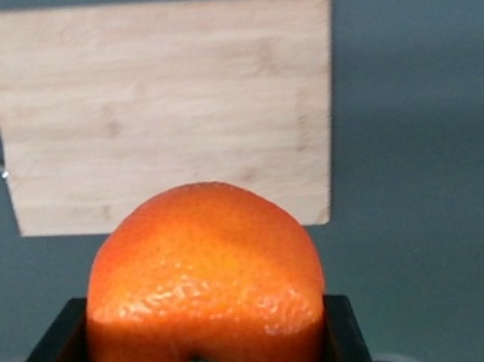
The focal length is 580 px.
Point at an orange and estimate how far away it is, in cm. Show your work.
Location: (206, 293)
Endpoints: (86, 320), (323, 320)
Size in the image = 323 − 86 = 237 px
Actual size ≈ 5.9 cm
Distance from the camera = focal length × actual size ÷ size in the image = 580 × 5.9 ÷ 237 = 14.4 cm
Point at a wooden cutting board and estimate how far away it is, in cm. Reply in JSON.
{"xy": [120, 102], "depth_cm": 55.2}
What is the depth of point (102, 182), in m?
0.588
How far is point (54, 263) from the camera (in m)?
0.639
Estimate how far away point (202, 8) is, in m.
0.516
